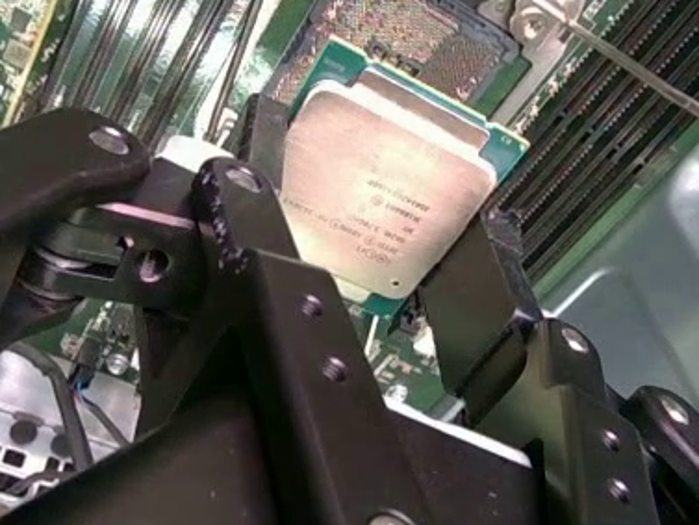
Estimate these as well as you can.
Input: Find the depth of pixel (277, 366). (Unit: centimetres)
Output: Approximately 7.7 cm
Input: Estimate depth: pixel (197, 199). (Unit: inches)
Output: Approximately 4.3 in
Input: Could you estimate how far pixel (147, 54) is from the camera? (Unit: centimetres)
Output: Approximately 18.6 cm
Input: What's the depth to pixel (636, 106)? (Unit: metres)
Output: Approximately 0.203 m
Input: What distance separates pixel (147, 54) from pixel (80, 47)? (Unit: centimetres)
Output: Approximately 1.7 cm
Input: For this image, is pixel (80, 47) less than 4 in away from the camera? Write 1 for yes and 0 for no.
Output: 0
